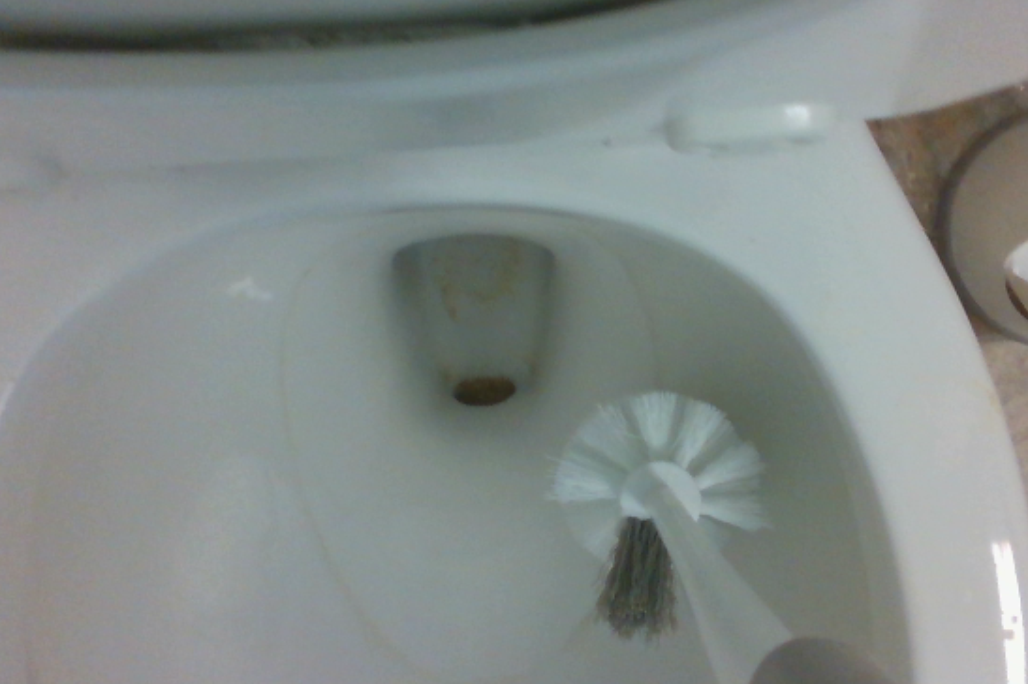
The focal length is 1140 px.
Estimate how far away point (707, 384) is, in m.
0.423
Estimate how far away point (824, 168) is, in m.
0.316
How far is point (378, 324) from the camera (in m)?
0.538
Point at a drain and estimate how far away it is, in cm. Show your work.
Pixel: (491, 389)
Edges: (453, 390), (514, 390)
Size in pixels = 514 − 453 = 61 px
Real size ≈ 3.0 cm
Distance = focal length × real size / size in pixels = 1140 × 3.0 / 61 = 56.1 cm
